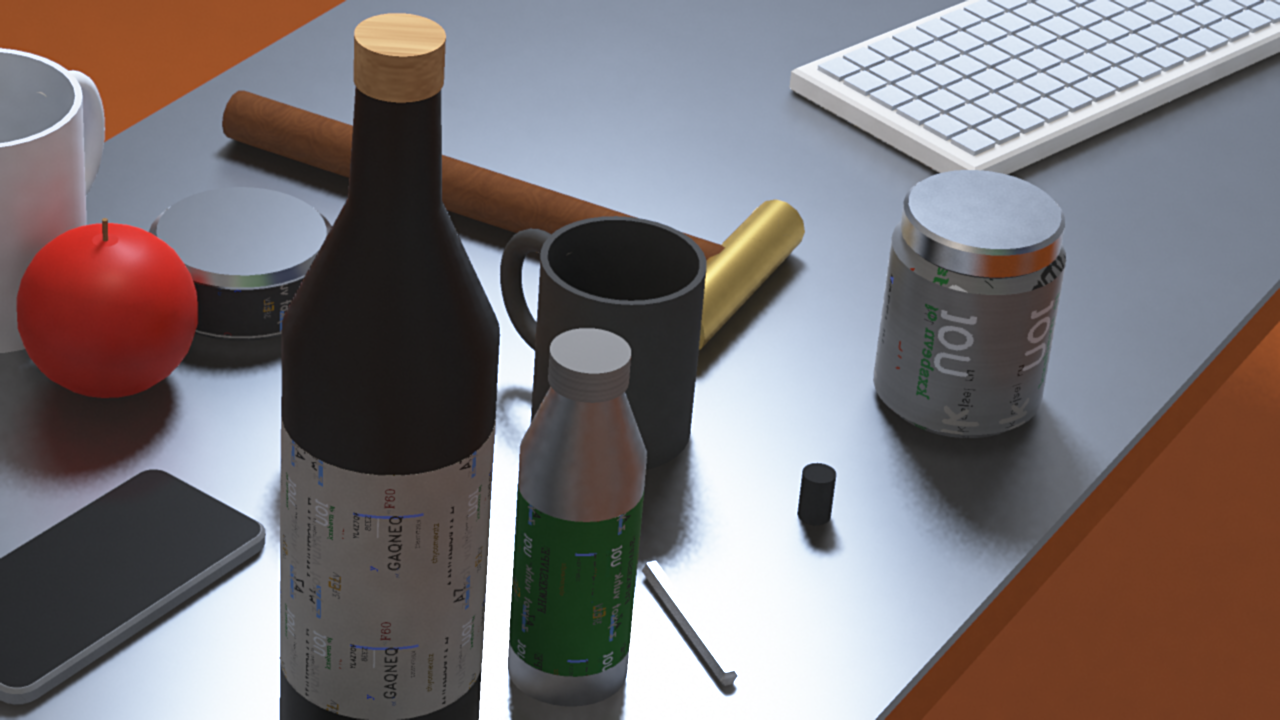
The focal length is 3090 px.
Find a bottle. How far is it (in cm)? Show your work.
Position in the image: (577, 527)
Opposite edges: (516, 512), (640, 521)
Size in the image = √((640 - 516)² + (521 - 512)²) = 124 px
Actual size ≈ 4.7 cm
Distance = focal length · actual size / size in the image = 3090 · 4.7 / 124 = 117.1 cm
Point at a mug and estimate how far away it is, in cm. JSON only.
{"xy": [41, 165], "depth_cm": 133.6}
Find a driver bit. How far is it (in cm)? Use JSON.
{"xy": [690, 623], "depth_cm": 123.8}
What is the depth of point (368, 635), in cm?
110.4
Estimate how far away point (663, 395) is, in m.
1.317
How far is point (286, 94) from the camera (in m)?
1.588
